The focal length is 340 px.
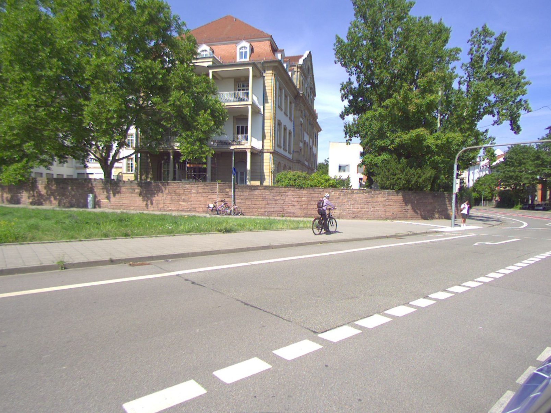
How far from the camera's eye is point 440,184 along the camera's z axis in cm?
3150

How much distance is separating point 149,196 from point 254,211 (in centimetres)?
829

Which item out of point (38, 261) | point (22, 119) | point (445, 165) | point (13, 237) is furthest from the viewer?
point (445, 165)

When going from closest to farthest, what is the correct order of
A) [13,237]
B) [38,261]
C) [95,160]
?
[38,261], [13,237], [95,160]

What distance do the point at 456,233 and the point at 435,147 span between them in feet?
33.5

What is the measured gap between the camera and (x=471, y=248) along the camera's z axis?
1200cm

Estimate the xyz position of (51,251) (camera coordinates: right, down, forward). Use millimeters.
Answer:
(-5548, 1072, 8378)

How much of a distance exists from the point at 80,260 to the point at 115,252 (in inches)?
42.9

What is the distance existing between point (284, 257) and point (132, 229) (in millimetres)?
6291

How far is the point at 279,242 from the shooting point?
11.7 metres

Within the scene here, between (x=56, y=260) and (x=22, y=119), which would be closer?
(x=56, y=260)

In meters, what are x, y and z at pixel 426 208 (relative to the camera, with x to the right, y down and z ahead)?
(12.65, 0.15, 28.81)

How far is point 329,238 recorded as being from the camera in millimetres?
13435

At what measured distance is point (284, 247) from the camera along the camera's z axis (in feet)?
36.7

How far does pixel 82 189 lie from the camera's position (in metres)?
27.7

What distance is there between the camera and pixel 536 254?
34.9 ft

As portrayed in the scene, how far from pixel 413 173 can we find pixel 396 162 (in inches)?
71.3

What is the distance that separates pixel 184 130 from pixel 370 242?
17.4 m

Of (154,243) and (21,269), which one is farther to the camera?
(154,243)

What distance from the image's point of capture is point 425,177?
2595cm

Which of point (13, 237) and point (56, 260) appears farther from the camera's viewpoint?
point (13, 237)

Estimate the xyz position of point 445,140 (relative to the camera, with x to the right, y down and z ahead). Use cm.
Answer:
(1267, -471, 2559)

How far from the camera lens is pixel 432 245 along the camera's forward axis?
12686mm
